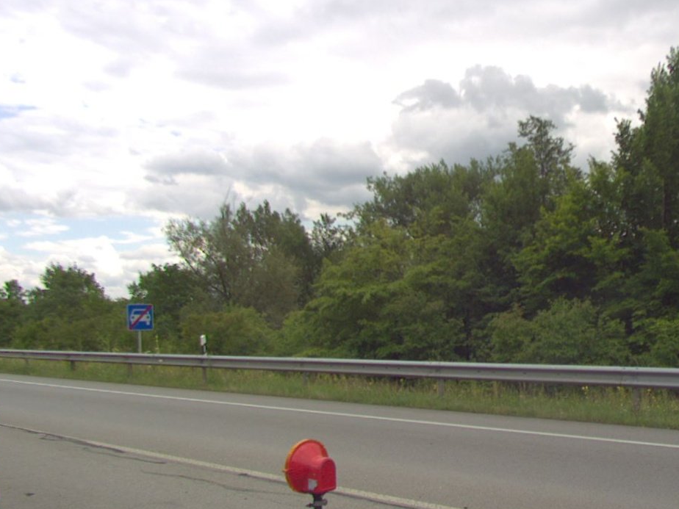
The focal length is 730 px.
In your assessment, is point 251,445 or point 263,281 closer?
point 251,445

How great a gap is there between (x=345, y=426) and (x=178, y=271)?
45.8 metres

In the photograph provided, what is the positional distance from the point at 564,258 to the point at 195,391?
9.68 m

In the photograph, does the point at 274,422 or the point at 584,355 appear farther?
the point at 584,355

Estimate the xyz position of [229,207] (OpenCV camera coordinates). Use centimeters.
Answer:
(-749, -316, 5446)

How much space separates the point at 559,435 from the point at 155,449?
5.18 metres

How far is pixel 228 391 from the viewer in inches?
683

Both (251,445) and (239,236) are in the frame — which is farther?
(239,236)

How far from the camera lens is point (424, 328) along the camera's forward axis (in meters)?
19.2

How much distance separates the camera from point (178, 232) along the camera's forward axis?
54.4 meters

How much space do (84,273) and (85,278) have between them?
570 millimetres

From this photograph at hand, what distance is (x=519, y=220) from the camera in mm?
21191

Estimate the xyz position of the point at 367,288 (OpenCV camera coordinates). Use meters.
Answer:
(0.82, 0.93, 21.16)

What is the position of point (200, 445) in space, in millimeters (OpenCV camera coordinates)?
(-1760, 2391, 9723)

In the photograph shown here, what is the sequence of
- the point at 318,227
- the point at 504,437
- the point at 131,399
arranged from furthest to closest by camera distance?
the point at 318,227, the point at 131,399, the point at 504,437

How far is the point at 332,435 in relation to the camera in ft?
33.9

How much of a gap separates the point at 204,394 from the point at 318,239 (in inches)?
2524

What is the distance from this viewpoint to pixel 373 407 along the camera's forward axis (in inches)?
535

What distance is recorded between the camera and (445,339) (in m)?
19.4

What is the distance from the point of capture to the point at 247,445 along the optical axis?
381 inches

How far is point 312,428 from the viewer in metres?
10.9

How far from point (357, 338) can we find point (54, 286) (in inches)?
1827

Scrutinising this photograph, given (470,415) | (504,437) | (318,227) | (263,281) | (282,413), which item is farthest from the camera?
(318,227)
